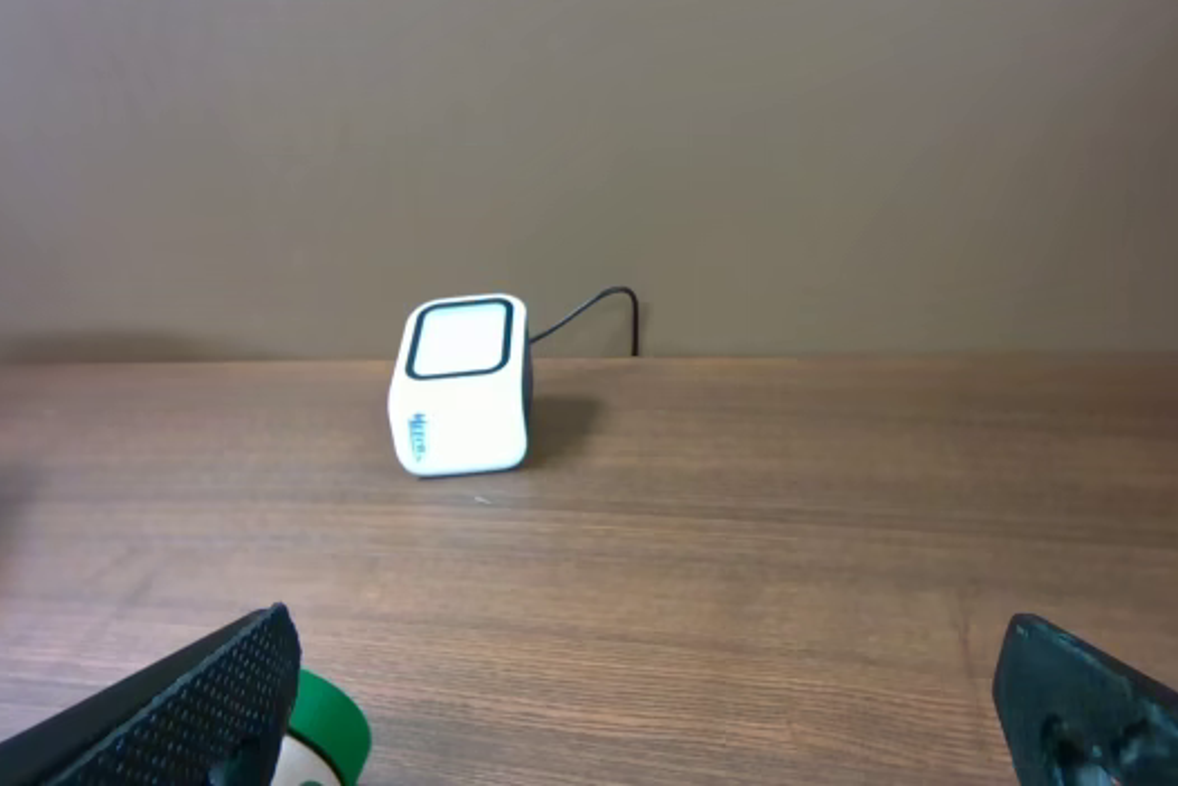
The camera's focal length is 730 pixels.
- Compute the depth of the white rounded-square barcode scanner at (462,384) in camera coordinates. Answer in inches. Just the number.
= 19.0
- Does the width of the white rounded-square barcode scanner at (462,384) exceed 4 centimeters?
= Yes
